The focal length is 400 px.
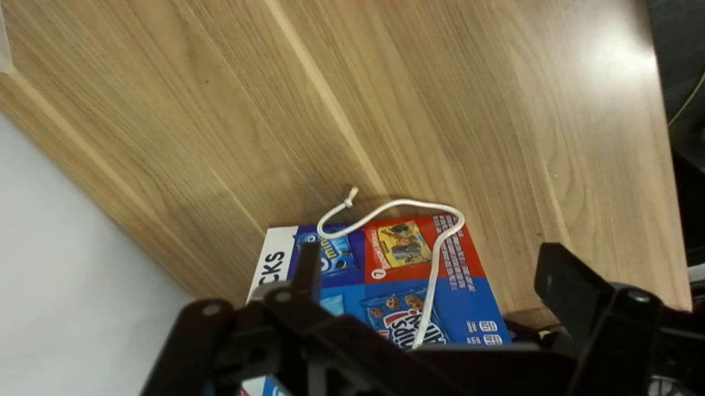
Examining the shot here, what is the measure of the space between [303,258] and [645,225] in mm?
483

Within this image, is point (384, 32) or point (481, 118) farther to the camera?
point (481, 118)

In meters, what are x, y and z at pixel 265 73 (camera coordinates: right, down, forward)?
(-0.088, -0.126, 0.401)

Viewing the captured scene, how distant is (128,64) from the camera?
0.404 m

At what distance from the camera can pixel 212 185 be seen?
1.571 ft

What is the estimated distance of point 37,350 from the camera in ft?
1.343

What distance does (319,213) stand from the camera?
1.615 ft

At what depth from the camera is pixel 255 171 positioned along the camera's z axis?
46.4 centimetres

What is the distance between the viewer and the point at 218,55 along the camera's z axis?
1.293 ft

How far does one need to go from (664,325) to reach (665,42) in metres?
1.405

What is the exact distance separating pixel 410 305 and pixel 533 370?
0.888ft

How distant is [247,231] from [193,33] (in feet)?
0.786

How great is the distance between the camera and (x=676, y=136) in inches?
51.04

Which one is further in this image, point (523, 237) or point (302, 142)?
point (523, 237)

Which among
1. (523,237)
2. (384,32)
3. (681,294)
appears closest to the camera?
(384,32)

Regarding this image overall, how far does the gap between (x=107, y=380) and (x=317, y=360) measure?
492 millimetres

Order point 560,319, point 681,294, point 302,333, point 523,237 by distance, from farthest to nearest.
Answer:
point 681,294, point 523,237, point 560,319, point 302,333

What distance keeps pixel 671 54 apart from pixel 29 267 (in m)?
1.544

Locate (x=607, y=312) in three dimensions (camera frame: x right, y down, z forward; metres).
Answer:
(0.064, 0.028, 0.103)

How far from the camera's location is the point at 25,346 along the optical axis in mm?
401

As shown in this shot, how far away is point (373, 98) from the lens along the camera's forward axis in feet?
1.334

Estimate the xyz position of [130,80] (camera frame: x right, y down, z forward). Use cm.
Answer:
(-22.9, -12.3, 41.3)

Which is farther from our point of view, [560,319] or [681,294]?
[681,294]
